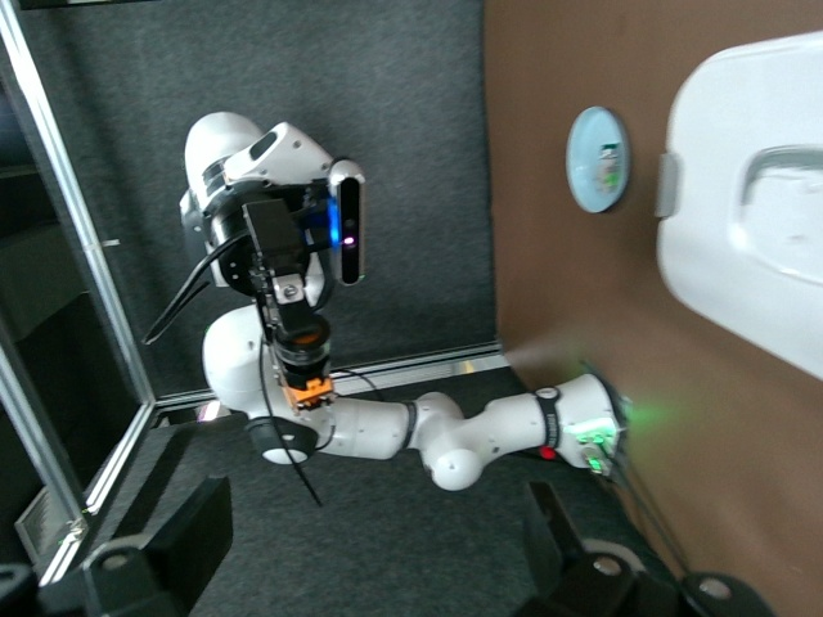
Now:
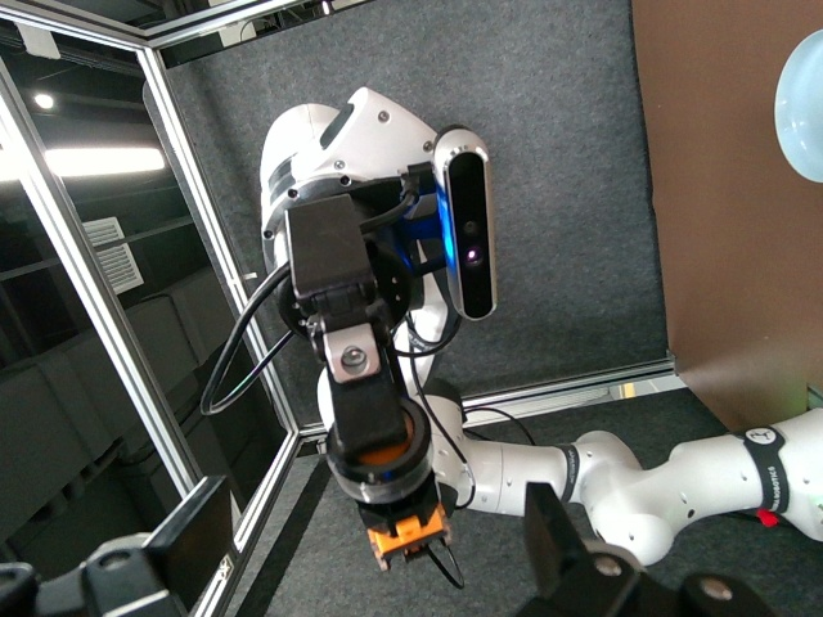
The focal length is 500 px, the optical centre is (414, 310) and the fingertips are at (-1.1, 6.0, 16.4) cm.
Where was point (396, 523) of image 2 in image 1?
[307, 381]
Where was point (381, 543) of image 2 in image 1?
[297, 395]
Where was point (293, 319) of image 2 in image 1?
[229, 272]
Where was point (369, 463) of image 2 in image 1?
[299, 343]
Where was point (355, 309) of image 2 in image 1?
[291, 265]
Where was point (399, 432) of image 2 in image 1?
[315, 328]
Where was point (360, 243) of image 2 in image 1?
[294, 230]
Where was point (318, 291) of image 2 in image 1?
[271, 254]
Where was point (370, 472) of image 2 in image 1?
[299, 347]
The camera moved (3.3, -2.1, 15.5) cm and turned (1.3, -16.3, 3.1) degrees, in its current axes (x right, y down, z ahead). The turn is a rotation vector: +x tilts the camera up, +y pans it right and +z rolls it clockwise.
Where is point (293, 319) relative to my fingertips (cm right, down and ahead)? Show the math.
In image 1: (229, 272)
Lens distortion: small
Corrected for the turn = (229, 272) rotated by (-1.3, 16.3, -3.1) degrees = (378, 291)
Shift in x = 378 - 293 = 85 px
Pixels from centre = 378 - 414 = -36 px
Depth = (focal length · move right - pixels from centre · move ahead) / shift = (500 · 3.3 - (-36) · 15.5) / 85 = (1650 - (-558)) / 85 = 2208 / 85 = 26.0 cm
Right of the camera = (x - centre x) · depth / focal length = (293 - 414) · 26.0 / 500 = -6.3 cm
Down from the camera = (y - centre y) · depth / focal length = (319 - 310) · 26.0 / 500 = 0.5 cm
Offset = (right, down, depth) - fingertips = (-6.3, 0.5, 26.0) - (-1.1, 6.0, 16.4) = (-5.2, -5.5, 9.6) cm
Between the fingers? no
